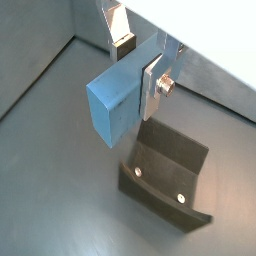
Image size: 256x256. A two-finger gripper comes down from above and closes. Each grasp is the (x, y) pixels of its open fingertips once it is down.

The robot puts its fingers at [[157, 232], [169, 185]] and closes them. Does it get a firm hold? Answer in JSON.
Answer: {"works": true}

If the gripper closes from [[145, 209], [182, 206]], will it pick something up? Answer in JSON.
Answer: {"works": false, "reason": "slips"}

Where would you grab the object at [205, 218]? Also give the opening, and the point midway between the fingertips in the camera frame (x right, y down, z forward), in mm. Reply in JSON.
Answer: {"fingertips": [[139, 215], [168, 191]], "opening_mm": 53, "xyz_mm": [43, 80, 226]}

